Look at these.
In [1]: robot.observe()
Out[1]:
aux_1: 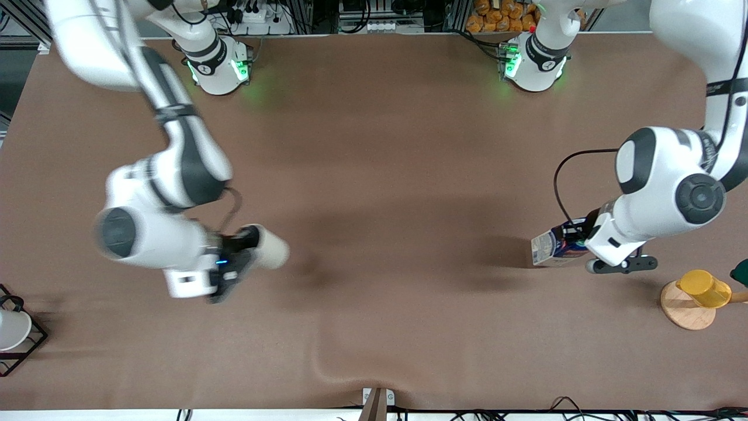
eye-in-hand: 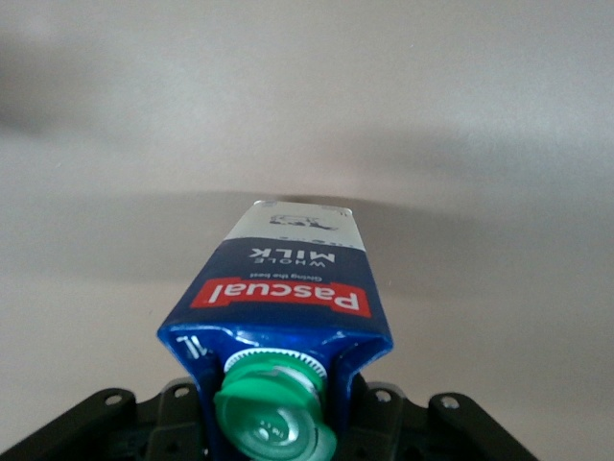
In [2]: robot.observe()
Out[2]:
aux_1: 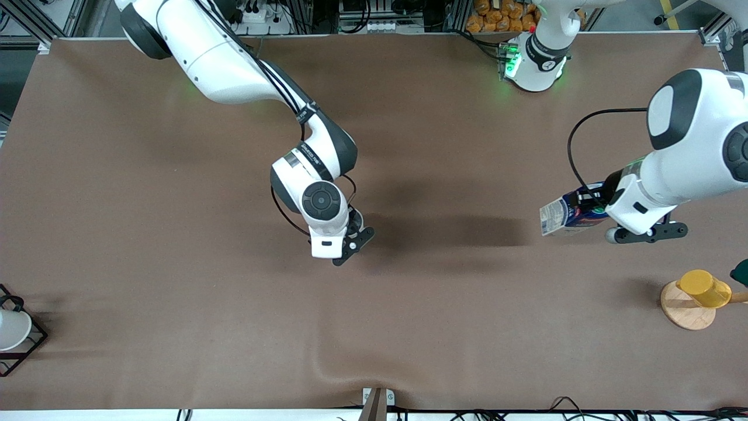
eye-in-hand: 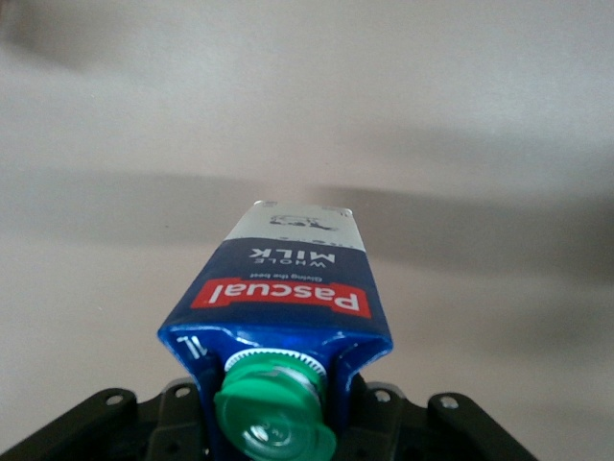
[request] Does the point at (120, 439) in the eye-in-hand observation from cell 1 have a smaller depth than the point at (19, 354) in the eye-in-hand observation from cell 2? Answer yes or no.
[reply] yes
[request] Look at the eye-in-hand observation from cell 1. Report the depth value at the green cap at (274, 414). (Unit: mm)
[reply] 103
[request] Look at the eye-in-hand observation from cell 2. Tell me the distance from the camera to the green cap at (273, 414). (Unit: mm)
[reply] 103
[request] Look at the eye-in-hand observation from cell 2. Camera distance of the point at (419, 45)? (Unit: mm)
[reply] 378
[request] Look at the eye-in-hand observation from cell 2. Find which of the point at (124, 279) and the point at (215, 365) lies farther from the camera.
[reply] point at (124, 279)
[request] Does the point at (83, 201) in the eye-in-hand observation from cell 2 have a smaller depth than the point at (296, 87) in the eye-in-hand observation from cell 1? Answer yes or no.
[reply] no
